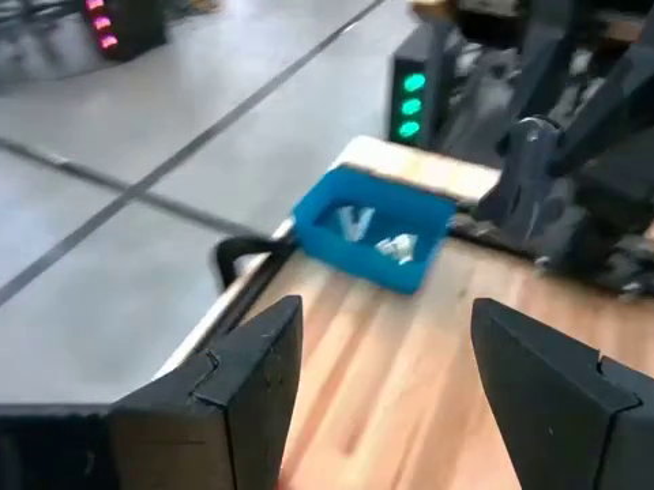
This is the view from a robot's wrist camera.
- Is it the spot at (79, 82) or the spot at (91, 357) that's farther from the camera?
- The spot at (79, 82).
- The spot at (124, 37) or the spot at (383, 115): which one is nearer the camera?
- The spot at (383, 115).
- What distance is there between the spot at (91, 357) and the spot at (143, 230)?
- 0.60 metres.
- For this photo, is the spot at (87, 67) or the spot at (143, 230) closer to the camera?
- The spot at (143, 230).
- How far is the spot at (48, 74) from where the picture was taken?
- 2.95 metres.
